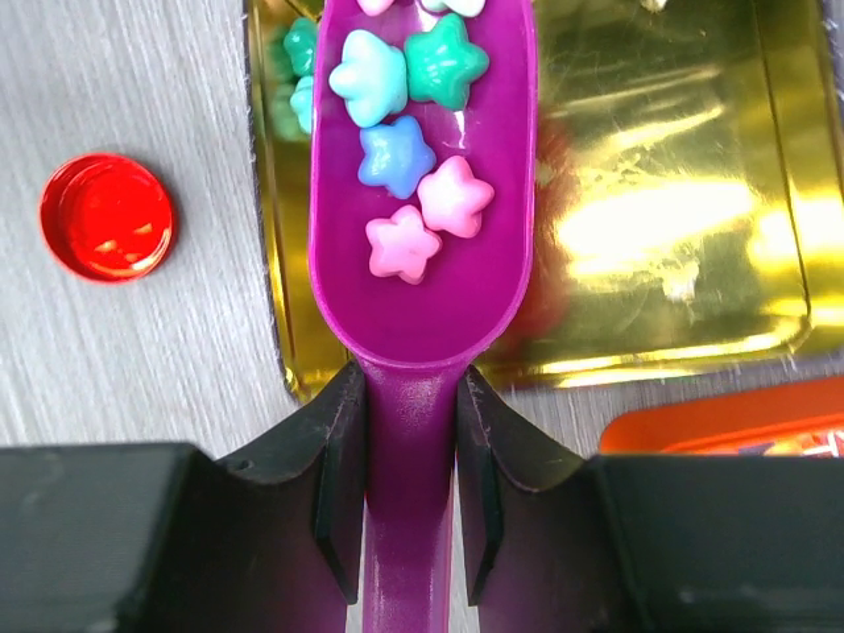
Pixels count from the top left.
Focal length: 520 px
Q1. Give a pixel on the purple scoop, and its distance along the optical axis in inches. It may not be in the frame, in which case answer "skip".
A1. column 422, row 310, 5.2 in

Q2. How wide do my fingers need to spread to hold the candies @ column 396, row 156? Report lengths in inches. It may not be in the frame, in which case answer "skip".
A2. 0.8 in

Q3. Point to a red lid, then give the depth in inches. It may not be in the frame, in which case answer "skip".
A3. column 106, row 216, 10.5 in

